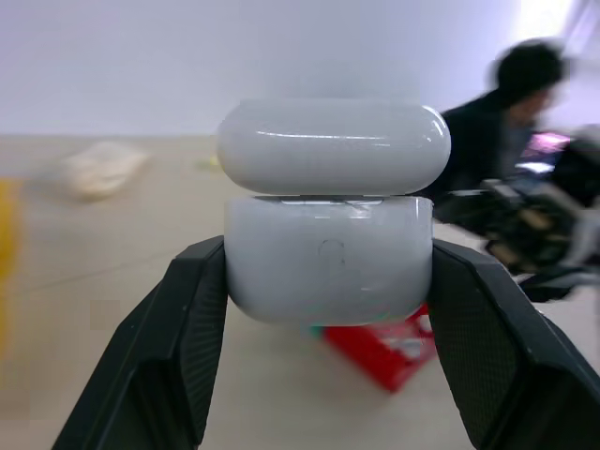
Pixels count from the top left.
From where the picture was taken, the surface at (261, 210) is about 0.085 m away.
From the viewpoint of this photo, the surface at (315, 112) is 0.083 m away.
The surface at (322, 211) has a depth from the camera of 0.084 m.
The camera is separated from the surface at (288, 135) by 0.081 m.
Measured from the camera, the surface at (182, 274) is 0.073 m away.
